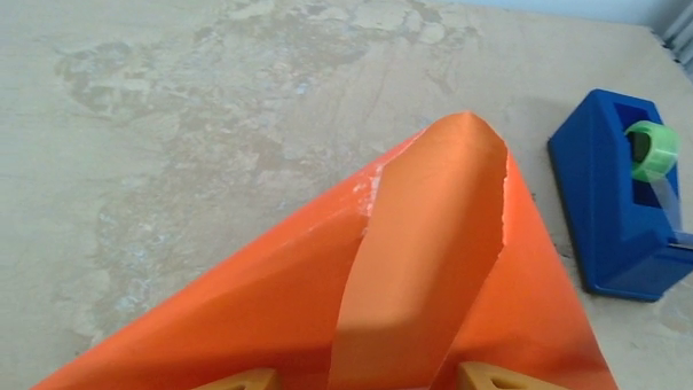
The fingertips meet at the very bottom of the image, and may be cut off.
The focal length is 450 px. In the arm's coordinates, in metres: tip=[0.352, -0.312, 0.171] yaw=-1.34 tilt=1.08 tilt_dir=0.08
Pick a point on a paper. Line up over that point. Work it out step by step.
Paper: pixel (424, 213)
Spot straight below the gripper: (365, 384)
Error right in the image ≈ 0.002 m
Error up in the image ≈ 0.022 m
Image right, in the arm's axes = (cos(yaw), sin(yaw)) = (cos(-1.34), sin(-1.34)) = (0.229, -0.973)
Image up, in the arm's axes = (-sin(yaw), cos(yaw)) = (0.973, 0.229)
Move = error right * image right + error up * image up = 0.002 * (0.229, -0.973) + 0.022 * (0.973, 0.229) = (0.022, 0.003) m
New position = tip + move = (0.352, -0.312) + (0.022, 0.003) = (0.374, -0.309) m
Length of the move = sqrt(0.022^2 + 0.003^2) = 0.022 m
Lined up before moving (within 0.02 m)? 0.022 >= 0.02, so no
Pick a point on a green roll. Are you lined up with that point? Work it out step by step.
Green roll: pixel (651, 145)
Spot straight below the gripper: (365, 384)
Error right in the image ≈ 0.233 m
Error up in the image ≈ 0.199 m
Image right, in the arm's axes = (cos(yaw), sin(yaw)) = (cos(-1.34), sin(-1.34)) = (0.229, -0.973)
Image up, in the arm's axes = (-sin(yaw), cos(yaw)) = (0.973, 0.229)
Move = error right * image right + error up * image up = 0.233 * (0.229, -0.973) + 0.199 * (0.973, 0.229) = (0.247, -0.181) m
New position = tip + move = (0.352, -0.312) + (0.247, -0.181) = (0.599, -0.493) m
Length of the move = sqrt(0.247^2 + (-0.181)^2) = 0.306 m
Lined up (within 0.02 m)? 0.306 >= 0.02, so no
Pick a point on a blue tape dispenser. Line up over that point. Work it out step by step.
Blue tape dispenser: pixel (624, 208)
Spot straight below the gripper: (365, 384)
Error right in the image ≈ 0.213 m
Error up in the image ≈ 0.156 m
Image right, in the arm's axes = (cos(yaw), sin(yaw)) = (cos(-1.34), sin(-1.34)) = (0.229, -0.973)
Image up, in the arm's axes = (-sin(yaw), cos(yaw)) = (0.973, 0.229)
Move = error right * image right + error up * image up = 0.213 * (0.229, -0.973) + 0.156 * (0.973, 0.229) = (0.201, -0.172) m
New position = tip + move = (0.352, -0.312) + (0.201, -0.172) = (0.553, -0.484) m
Length of the move = sqrt(0.201^2 + (-0.172)^2) = 0.265 m
Lined up before moving (within 0.02 m)? 0.265 >= 0.02, so no
